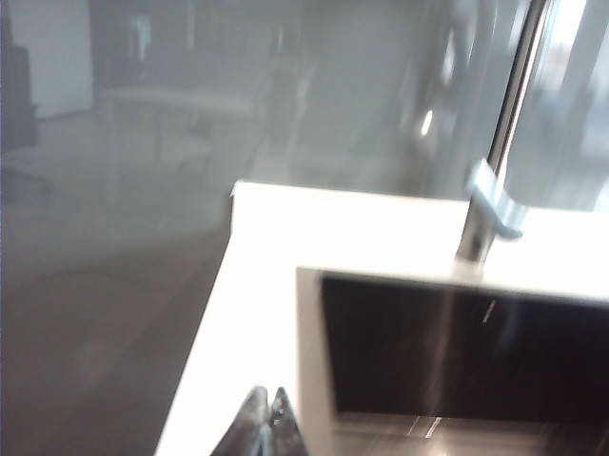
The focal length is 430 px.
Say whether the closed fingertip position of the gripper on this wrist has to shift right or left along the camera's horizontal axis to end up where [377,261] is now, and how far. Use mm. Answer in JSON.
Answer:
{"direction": "right", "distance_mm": 95}

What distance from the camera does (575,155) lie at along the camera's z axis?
2.121ft

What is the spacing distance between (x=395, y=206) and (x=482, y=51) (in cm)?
24.0

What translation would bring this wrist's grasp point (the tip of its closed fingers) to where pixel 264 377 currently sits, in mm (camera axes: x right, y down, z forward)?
(-26, 70, 219)

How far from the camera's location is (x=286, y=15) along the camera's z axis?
565mm

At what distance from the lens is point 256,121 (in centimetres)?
60.9

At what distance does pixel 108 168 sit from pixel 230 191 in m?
0.173

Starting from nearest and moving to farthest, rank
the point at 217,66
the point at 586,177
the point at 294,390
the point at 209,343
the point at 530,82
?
the point at 294,390, the point at 209,343, the point at 530,82, the point at 217,66, the point at 586,177

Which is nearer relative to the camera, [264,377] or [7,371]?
[264,377]

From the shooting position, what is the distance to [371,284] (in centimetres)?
51.8

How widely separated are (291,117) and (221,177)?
13.4 centimetres

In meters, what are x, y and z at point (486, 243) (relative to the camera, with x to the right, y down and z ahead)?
(0.229, 0.019, 0.571)

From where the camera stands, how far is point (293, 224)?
2.121ft

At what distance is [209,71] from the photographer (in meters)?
0.584

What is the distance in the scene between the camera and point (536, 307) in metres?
0.539

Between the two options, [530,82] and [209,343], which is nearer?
[209,343]

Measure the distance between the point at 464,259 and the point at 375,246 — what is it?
123 mm

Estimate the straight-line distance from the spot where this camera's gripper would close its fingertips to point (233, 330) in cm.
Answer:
28.2

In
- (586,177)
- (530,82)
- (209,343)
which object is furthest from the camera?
(586,177)

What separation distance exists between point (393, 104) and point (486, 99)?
13.2 cm

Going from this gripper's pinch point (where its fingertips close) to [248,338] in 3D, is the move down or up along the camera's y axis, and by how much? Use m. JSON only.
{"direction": "down", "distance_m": 0.053}

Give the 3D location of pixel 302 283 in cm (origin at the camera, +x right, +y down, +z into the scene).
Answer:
(-1.1, 5.9, 46.3)

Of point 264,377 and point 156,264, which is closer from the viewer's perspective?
point 264,377

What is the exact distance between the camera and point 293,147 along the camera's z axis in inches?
24.56

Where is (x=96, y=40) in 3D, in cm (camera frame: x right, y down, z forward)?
(-28.0, -24.6, 56.3)

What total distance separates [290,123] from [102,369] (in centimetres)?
50.5

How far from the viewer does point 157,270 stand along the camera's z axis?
667mm
